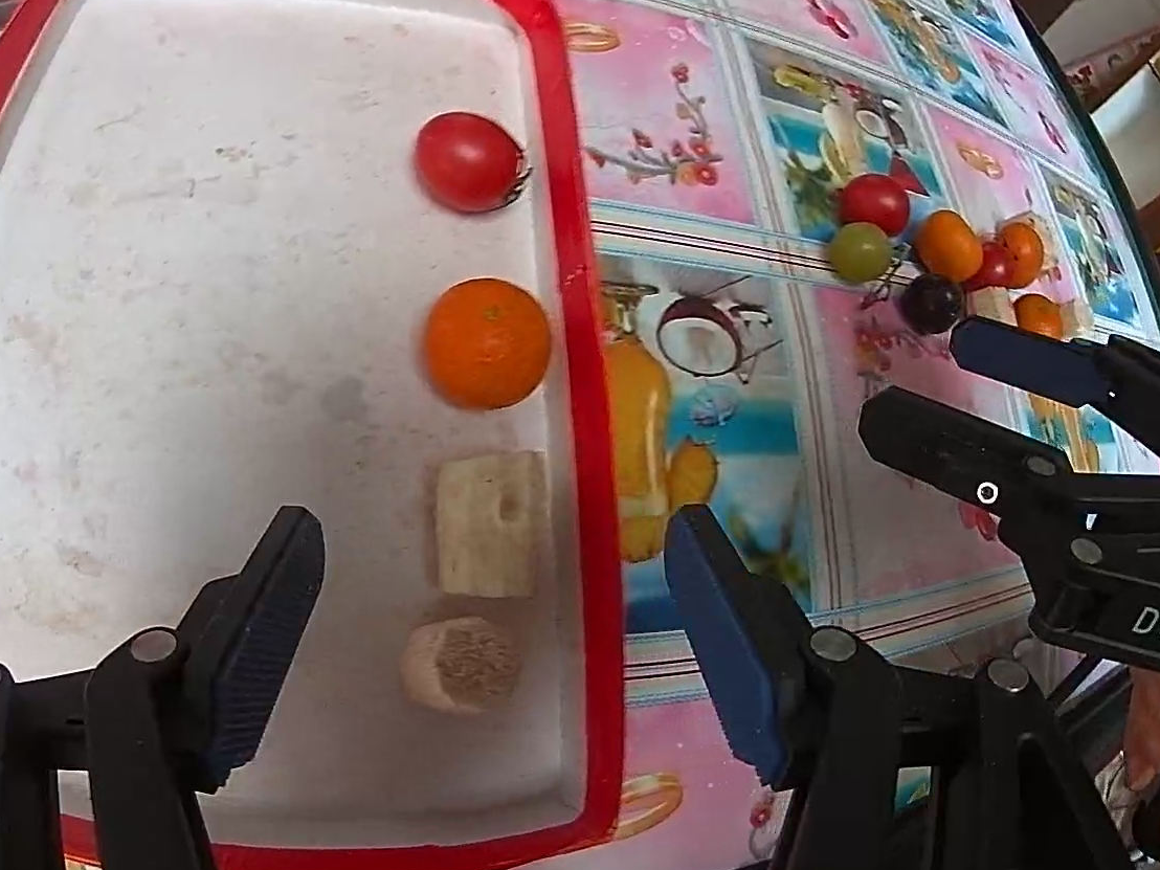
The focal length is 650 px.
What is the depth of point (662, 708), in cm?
16.4
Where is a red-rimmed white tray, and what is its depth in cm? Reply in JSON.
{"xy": [172, 263], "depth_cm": 17.5}
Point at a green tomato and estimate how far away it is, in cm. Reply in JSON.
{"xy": [859, 253], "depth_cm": 22.7}
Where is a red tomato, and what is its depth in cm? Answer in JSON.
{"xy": [469, 163], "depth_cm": 19.0}
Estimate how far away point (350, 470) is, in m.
0.167
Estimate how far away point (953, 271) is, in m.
0.241
